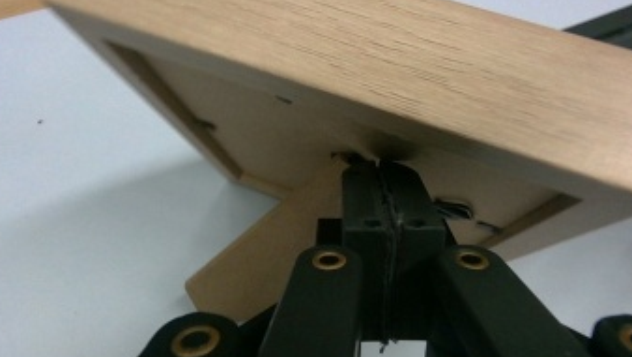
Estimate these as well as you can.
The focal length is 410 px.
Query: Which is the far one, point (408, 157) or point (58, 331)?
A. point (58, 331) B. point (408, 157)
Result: A
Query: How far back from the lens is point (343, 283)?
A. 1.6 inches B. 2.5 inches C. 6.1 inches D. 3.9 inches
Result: B
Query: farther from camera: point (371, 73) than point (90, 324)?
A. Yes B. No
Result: B
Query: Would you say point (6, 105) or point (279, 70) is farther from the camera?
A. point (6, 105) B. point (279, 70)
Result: A
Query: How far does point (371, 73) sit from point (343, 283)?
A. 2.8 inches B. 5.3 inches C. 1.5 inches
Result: C
